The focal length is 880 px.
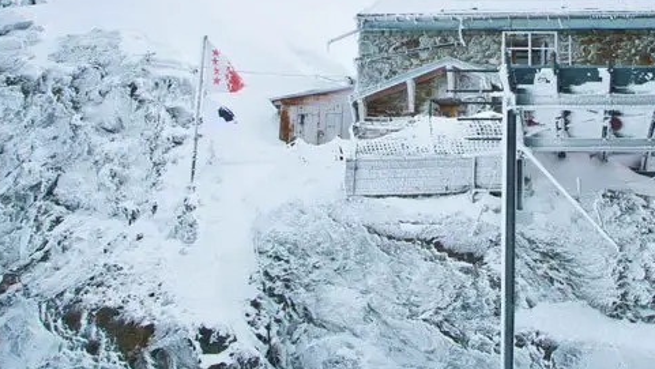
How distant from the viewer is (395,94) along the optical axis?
31.4 m

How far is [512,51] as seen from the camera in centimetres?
3208

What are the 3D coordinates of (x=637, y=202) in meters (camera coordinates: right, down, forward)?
(7.60, 0.43, 21.90)

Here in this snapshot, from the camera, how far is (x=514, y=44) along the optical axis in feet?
106

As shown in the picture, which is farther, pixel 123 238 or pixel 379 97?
pixel 379 97

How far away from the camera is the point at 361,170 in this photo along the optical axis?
23.2 metres

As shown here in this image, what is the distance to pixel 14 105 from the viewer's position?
103ft

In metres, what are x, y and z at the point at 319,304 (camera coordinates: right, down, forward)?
(-0.20, 2.85, 21.12)

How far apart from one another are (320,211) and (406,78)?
31.0 ft

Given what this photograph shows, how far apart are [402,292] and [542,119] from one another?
5244 mm

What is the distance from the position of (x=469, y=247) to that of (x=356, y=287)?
2.93 m

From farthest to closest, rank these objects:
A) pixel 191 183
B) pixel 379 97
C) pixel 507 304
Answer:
1. pixel 379 97
2. pixel 191 183
3. pixel 507 304

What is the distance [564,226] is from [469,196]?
2457 millimetres

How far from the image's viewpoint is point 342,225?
2253 centimetres

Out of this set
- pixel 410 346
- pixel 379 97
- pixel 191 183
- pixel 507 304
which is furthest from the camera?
pixel 379 97

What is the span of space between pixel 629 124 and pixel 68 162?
666 inches

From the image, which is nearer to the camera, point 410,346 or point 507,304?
point 507,304

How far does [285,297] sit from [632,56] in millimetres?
17250

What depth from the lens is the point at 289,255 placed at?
2211 centimetres

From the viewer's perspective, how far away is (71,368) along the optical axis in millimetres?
20554

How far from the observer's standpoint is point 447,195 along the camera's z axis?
22.9 metres

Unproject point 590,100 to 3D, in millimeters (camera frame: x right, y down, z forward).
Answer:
(5227, -1684, 17730)

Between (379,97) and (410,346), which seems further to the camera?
(379,97)
